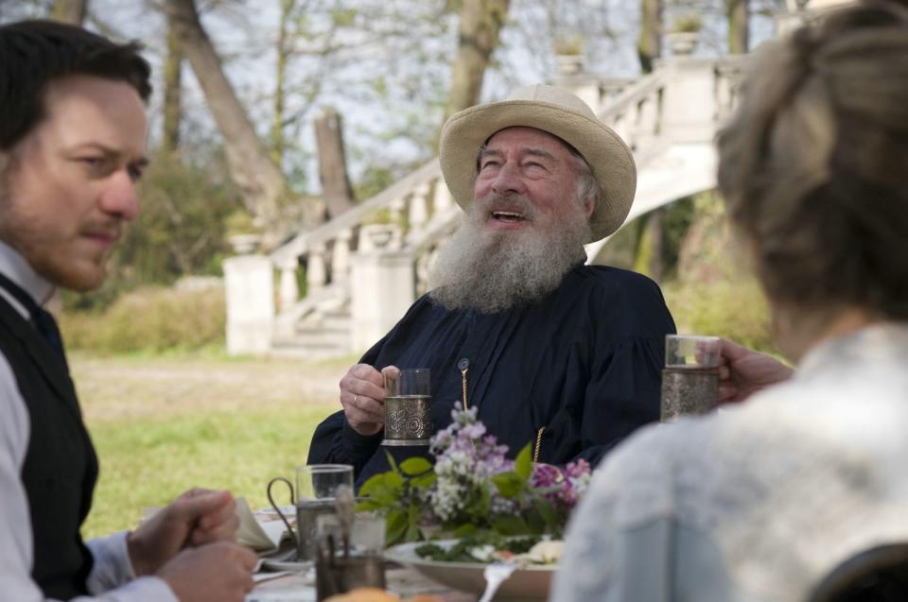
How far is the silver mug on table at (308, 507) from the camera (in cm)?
265.4
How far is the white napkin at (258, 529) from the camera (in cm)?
278.1
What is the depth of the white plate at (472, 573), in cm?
229.9
